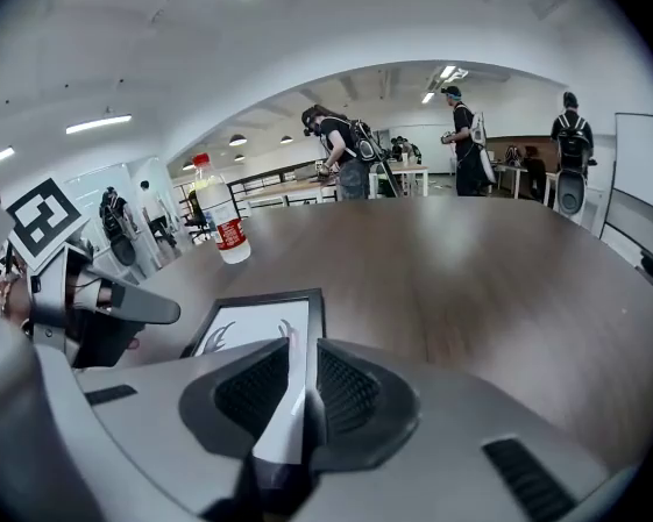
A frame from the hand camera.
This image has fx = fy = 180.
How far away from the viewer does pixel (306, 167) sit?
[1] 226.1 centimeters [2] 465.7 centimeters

[1]

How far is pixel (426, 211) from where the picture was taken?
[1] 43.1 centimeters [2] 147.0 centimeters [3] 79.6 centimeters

[1]

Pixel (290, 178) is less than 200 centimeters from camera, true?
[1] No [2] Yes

[1]

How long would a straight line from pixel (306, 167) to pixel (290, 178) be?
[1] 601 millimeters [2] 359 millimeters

[1]

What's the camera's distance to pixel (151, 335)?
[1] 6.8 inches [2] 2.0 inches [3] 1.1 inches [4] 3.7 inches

[1]

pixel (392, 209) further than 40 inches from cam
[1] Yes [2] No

[2]

